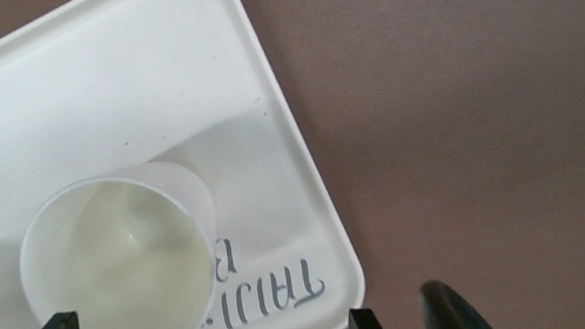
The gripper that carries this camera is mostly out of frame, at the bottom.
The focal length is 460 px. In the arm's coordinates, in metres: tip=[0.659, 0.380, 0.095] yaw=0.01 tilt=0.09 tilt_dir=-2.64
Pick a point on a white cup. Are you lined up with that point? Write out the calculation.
White cup: pixel (116, 249)
Where the gripper would land: (236, 229)
Error right in the image ≈ -0.062 m
Error up in the image ≈ -0.004 m
Image right, in the arm's axes = (cos(yaw), sin(yaw)) = (cos(0.01), sin(0.01)) = (1.000, 0.010)
Image up, in the arm's axes = (-sin(yaw), cos(yaw)) = (-0.010, 1.000)
Move = error right × image right + error up × image up = -0.062 × (1.000, 0.010) + (-0.004) × (-0.010, 1.000) = (-0.062, -0.005) m
Target = tip + move = (0.659, 0.380) + (-0.062, -0.005) = (0.597, 0.375) m
Distance to move = √((-0.062)² + (-0.005)²) = 0.062 m
Lined up (within 0.02 m)? 0.062 ≥ 0.02, so no
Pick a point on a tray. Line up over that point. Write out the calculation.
Tray: pixel (145, 69)
Where the gripper would land: (236, 229)
Error right in the image ≈ -0.047 m
Error up in the image ≈ 0.089 m
Image right, in the arm's axes = (cos(yaw), sin(yaw)) = (cos(0.01), sin(0.01)) = (1.000, 0.010)
Image up, in the arm's axes = (-sin(yaw), cos(yaw)) = (-0.010, 1.000)
Move = error right × image right + error up × image up = -0.047 × (1.000, 0.010) + 0.089 × (-0.010, 1.000) = (-0.048, 0.089) m
Target = tip + move = (0.659, 0.380) + (-0.048, 0.089) = (0.611, 0.469) m
Distance to move = √((-0.048)² + 0.089²) = 0.101 m
Already lined up (within 0.02 m)? 0.101 ≥ 0.02, so no
